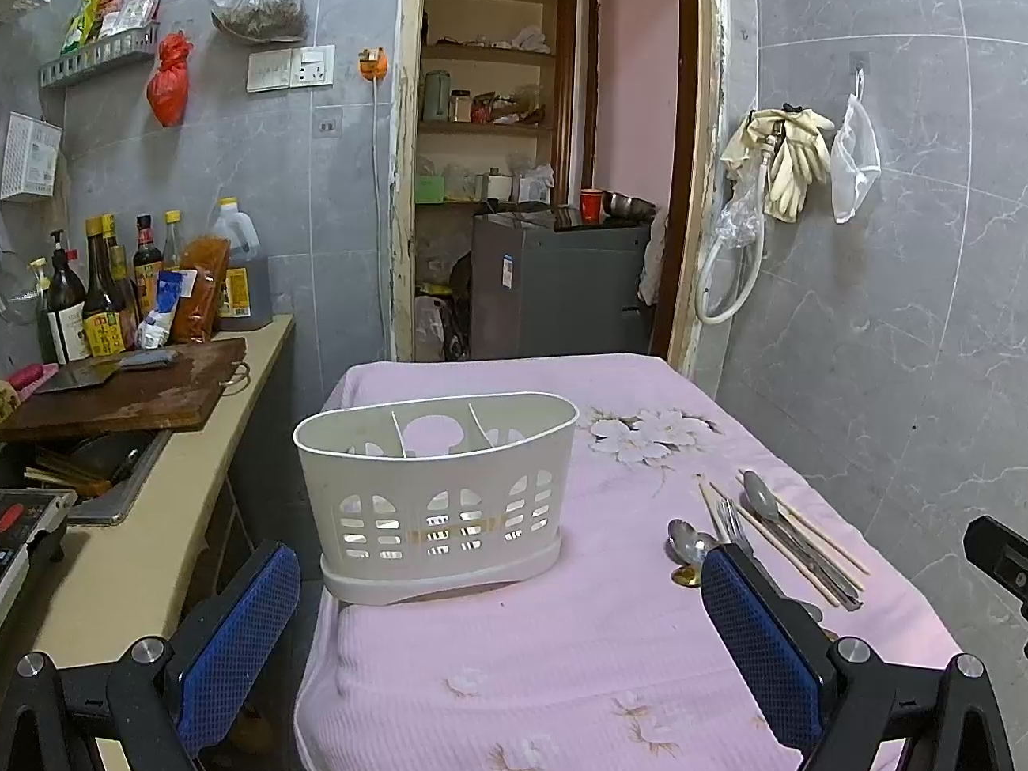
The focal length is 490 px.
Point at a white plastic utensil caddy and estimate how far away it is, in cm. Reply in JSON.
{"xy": [410, 526], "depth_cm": 29.7}
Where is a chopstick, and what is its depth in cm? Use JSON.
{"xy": [787, 508], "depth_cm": 42.5}
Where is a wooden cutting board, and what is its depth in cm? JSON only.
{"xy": [181, 394], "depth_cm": 51.4}
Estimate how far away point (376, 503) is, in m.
0.28
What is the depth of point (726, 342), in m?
1.19
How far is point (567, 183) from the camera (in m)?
2.07
